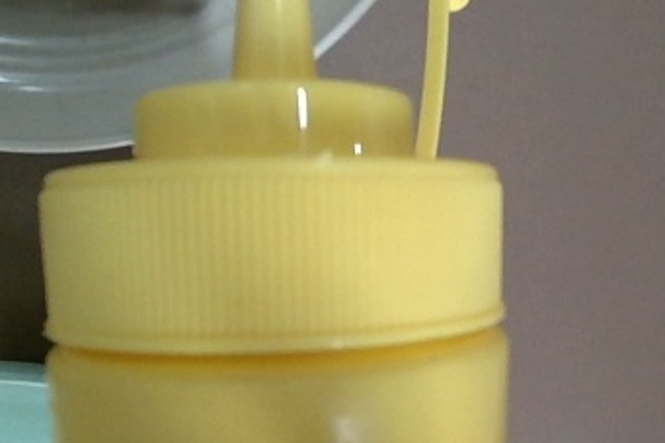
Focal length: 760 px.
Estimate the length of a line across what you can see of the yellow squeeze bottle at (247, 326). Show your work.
Real span ≈ 5.5 cm
Edge pixels: (50, 334), (500, 317)
Apparent span = sqrt((500 - 50)^2 + (334 - 317)^2) = 450 px
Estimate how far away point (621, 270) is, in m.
0.325
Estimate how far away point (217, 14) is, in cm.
19.5
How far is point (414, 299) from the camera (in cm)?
8.3
